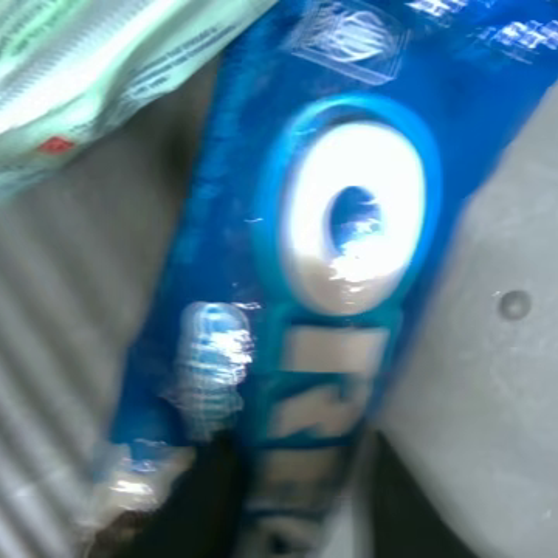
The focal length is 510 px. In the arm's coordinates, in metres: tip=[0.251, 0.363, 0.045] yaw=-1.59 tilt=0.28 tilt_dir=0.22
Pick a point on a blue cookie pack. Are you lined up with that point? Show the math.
Blue cookie pack: pixel (378, 95)
Spot straight below the gripper: (288, 458)
Error right in the image ≈ 0.014 m
Error up in the image ≈ 0.063 m
Image right, in the arm's axes = (cos(yaw), sin(yaw)) = (cos(-1.59), sin(-1.59)) = (-0.019, -1.000)
Image up, in the arm's axes = (-sin(yaw), cos(yaw)) = (1.000, -0.019)
Move = error right * image right + error up * image up = 0.014 * (-0.019, -1.000) + 0.063 * (1.000, -0.019) = (0.063, -0.015) m
Target = tip + move = (0.251, 0.363) + (0.063, -0.015) = (0.314, 0.348) m
Distance to move = sqrt(0.063^2 + (-0.015)^2) = 0.065 m
Lined up (within 0.02 m)? 0.065 >= 0.02, so no
